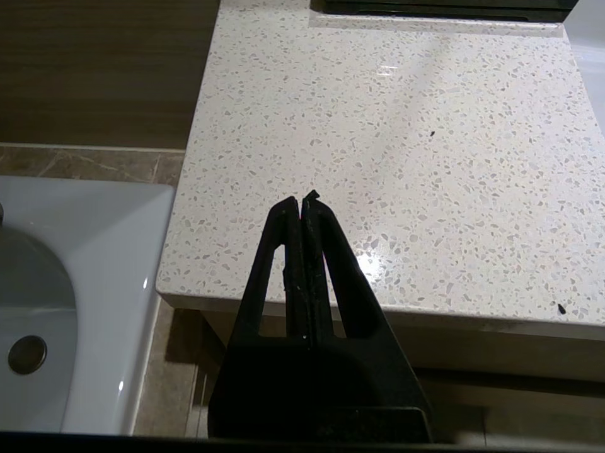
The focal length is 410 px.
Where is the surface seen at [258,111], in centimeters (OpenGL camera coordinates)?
(-3.7, 9.3, -33.1)

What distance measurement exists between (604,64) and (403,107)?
0.600ft

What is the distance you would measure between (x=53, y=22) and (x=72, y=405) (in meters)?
0.427

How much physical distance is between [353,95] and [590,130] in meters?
0.181

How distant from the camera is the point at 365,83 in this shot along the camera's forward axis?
1.145 ft

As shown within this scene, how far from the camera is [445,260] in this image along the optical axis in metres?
0.276

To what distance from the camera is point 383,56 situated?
14.32 inches

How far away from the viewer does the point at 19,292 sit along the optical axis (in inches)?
29.33

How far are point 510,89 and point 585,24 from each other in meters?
0.115

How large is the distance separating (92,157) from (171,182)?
0.437ft

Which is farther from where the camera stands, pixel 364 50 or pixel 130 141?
pixel 130 141

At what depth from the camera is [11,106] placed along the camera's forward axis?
0.537 meters

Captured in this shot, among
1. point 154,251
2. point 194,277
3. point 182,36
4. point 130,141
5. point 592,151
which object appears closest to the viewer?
point 194,277

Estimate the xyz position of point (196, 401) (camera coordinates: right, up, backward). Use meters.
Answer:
(-0.125, -0.205, -0.465)

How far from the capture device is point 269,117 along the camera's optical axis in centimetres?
32.9

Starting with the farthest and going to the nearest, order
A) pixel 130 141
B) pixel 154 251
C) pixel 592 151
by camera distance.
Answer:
1. pixel 130 141
2. pixel 154 251
3. pixel 592 151

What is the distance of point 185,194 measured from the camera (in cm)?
29.2

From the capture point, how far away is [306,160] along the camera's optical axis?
310mm

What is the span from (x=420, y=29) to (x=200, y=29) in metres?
0.224

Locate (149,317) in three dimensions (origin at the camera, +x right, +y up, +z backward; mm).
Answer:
(-188, -112, -484)

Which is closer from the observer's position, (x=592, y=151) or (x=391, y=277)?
(x=391, y=277)

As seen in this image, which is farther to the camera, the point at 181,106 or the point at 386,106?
the point at 181,106

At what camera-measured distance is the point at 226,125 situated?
323 millimetres
